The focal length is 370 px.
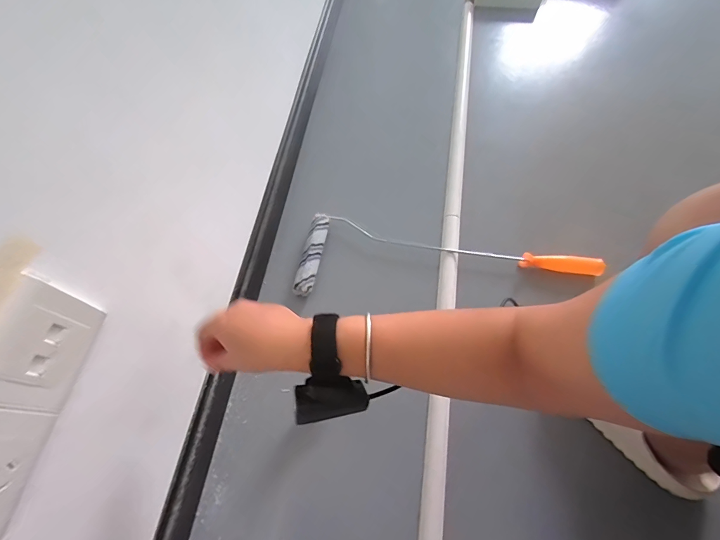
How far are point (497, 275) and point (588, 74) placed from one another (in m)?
0.670

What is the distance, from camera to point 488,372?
1.028 feet

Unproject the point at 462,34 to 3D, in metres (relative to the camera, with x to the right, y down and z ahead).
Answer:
(0.287, -0.657, 1.034)

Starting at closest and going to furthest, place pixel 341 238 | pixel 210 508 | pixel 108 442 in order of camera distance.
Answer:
1. pixel 108 442
2. pixel 210 508
3. pixel 341 238

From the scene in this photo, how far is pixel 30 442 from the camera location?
10.81 inches

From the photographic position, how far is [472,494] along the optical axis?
52.9 cm

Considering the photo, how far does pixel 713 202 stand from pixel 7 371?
0.507 m

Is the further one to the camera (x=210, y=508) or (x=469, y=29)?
(x=469, y=29)

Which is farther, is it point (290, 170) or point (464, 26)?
point (464, 26)

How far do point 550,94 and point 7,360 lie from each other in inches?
47.61

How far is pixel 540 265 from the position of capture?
0.662 meters

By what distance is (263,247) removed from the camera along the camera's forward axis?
66.8cm

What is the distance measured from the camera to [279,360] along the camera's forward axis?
34.0cm

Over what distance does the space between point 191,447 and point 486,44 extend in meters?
1.111

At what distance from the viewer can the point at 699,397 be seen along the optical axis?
0.588 feet

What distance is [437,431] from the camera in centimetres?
56.2

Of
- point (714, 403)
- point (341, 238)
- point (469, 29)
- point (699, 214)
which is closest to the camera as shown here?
point (714, 403)

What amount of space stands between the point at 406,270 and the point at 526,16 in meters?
0.901

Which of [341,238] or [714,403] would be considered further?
[341,238]

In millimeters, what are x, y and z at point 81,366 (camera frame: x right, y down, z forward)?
(-234, 81, 311)

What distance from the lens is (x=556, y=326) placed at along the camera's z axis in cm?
28.1

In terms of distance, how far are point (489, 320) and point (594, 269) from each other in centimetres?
45.1

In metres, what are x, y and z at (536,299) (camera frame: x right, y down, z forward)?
(0.312, 0.052, 0.655)
